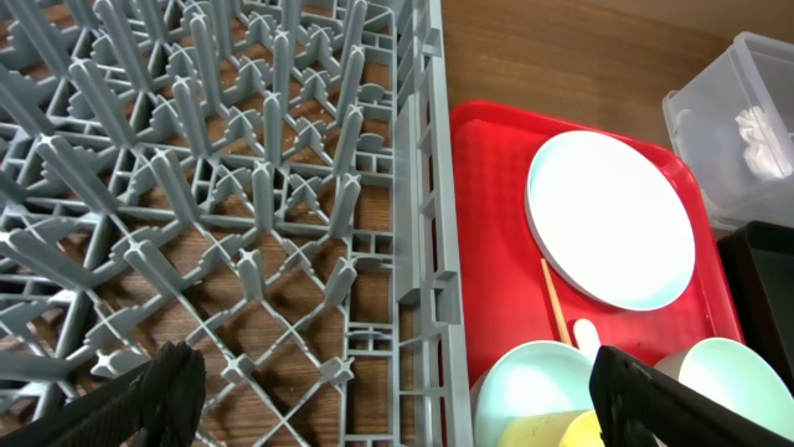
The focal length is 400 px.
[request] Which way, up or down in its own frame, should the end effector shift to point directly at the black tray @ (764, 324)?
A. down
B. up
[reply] A
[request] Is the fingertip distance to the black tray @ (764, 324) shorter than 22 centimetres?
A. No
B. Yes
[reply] A
